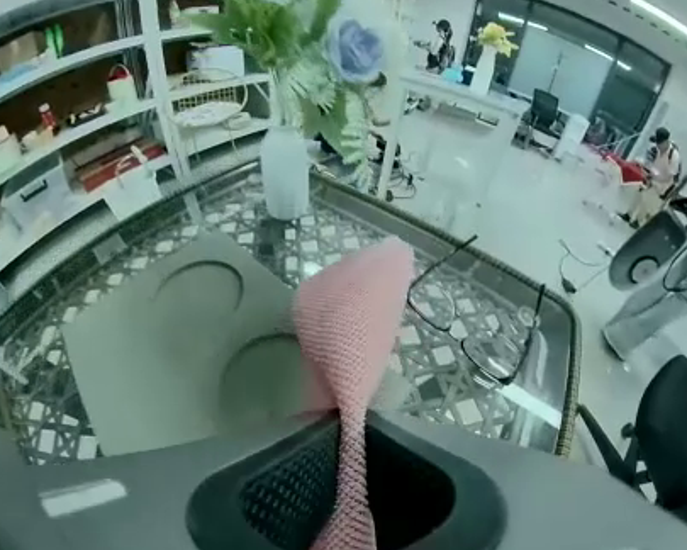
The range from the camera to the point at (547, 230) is 172.6 centimetres.
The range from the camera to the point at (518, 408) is 20.3 centimetres.
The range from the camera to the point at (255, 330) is 17.9 centimetres.
